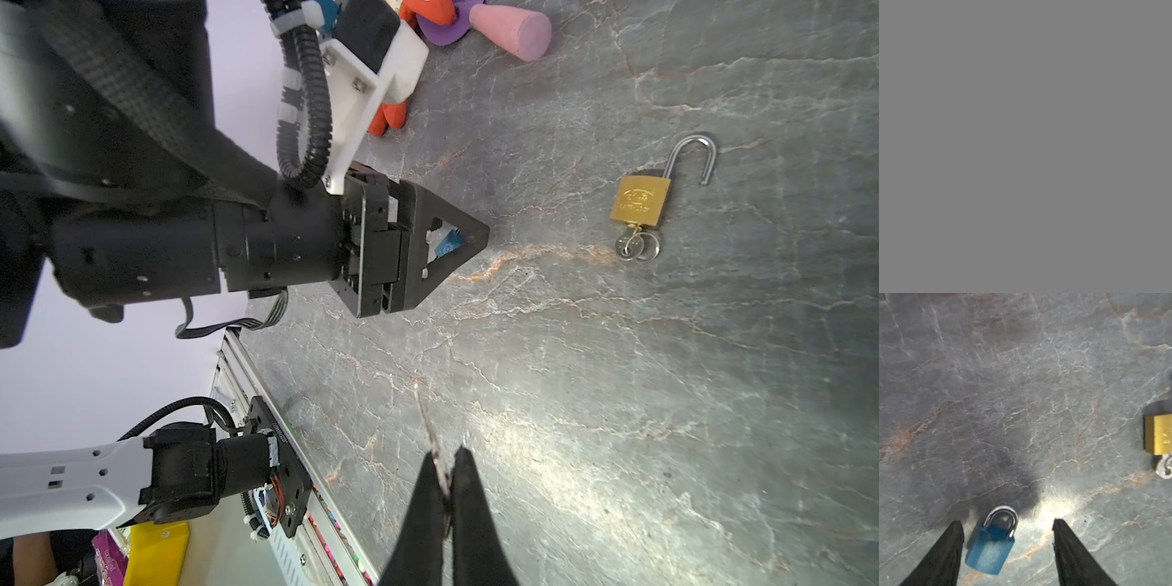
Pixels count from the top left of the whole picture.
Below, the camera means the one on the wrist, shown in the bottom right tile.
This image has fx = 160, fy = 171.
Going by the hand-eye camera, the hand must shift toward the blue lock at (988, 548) down.
